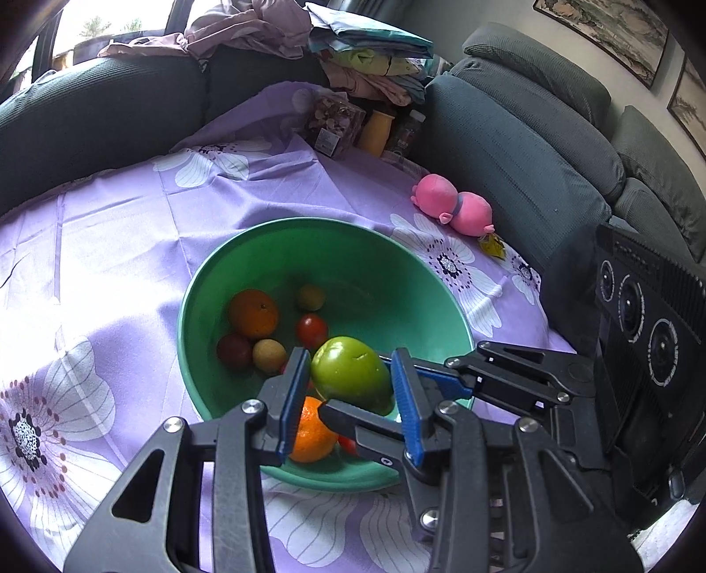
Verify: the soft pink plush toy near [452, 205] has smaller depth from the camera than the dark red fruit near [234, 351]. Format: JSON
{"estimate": false}
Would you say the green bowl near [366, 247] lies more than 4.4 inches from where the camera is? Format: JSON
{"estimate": true}
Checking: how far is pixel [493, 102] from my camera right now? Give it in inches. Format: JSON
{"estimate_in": 22.7}
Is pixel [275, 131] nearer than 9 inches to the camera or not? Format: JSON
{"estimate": false}
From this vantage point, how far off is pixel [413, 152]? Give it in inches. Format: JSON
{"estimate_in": 25.0}
